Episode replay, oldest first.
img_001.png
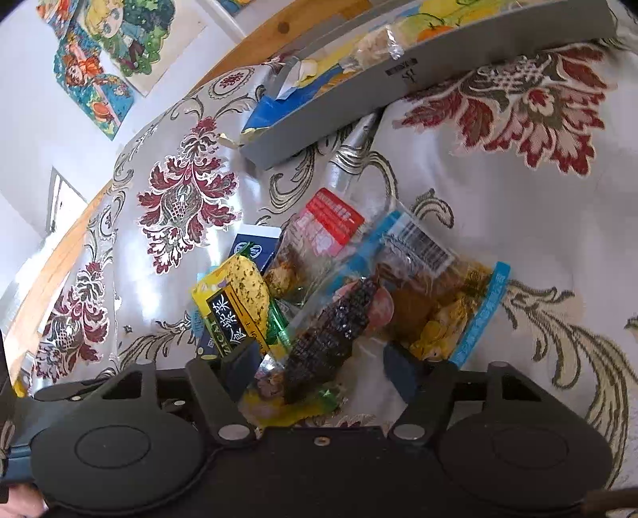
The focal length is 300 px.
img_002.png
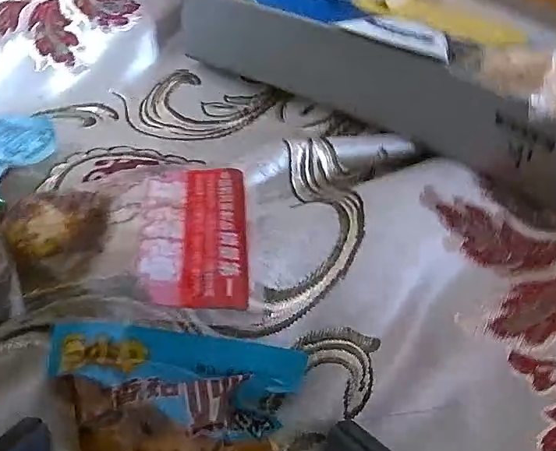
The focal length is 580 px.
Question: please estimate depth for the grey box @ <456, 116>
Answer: Approximately 21.0 cm.

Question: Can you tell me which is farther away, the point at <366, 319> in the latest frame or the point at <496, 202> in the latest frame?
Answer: The point at <496, 202> in the latest frame.

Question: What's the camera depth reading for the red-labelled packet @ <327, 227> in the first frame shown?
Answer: Approximately 17.7 cm.

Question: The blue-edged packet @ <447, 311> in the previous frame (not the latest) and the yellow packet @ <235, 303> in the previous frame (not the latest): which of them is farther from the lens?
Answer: The yellow packet.

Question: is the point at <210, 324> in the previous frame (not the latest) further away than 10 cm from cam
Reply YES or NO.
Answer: YES.

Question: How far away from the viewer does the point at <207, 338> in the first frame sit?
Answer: Approximately 19.9 cm.

